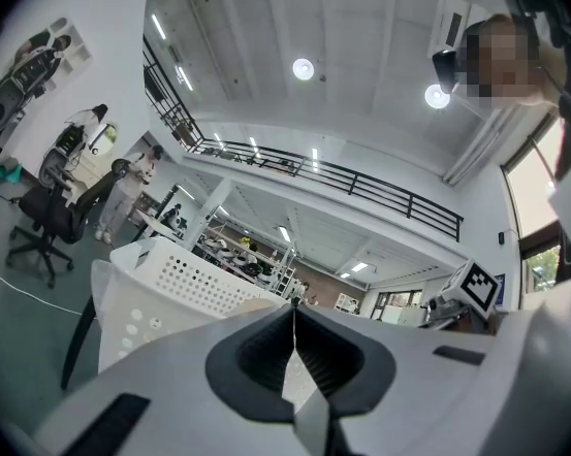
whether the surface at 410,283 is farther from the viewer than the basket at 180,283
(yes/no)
Yes

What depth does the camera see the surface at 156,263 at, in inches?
10.2in

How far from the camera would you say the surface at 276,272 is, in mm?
2674mm

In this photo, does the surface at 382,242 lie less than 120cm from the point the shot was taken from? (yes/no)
No

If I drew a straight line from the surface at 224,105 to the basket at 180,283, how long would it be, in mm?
6874mm

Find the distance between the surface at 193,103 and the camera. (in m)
4.648m

